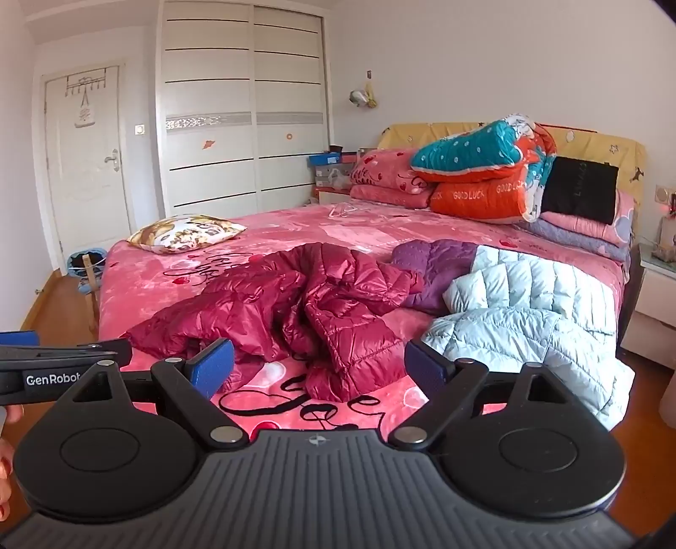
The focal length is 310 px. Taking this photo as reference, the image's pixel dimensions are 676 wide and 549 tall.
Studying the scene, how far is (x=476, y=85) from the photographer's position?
1.703m

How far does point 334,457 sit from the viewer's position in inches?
2.06

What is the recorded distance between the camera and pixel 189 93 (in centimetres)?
207.6

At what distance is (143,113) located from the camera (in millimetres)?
2209

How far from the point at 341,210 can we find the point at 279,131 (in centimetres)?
126.2

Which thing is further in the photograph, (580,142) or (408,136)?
(408,136)

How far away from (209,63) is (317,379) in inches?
107.98

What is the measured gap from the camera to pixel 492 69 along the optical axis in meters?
1.565

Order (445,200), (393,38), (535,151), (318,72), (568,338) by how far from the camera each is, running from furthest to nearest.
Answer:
(318,72)
(393,38)
(445,200)
(535,151)
(568,338)

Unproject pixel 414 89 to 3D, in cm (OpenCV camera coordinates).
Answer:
(63.7, -147.2, 212.3)

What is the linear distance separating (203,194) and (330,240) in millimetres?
1635

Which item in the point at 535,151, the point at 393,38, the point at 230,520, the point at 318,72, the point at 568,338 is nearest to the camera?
the point at 230,520

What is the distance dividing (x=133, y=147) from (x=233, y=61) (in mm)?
1182

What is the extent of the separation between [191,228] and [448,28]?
221.0 centimetres

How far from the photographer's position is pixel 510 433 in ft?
0.173

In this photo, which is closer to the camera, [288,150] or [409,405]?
[409,405]

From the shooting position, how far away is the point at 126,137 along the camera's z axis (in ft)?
7.206

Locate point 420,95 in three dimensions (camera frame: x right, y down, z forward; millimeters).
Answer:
(676, -1398, 2099)

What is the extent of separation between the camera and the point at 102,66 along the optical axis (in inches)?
70.73

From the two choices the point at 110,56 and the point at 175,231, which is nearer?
the point at 175,231

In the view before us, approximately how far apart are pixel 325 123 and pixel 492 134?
2.083 meters

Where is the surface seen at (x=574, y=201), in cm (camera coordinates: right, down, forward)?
(113.6, -34.7, 113.5)

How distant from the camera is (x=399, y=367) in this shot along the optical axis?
0.425 meters
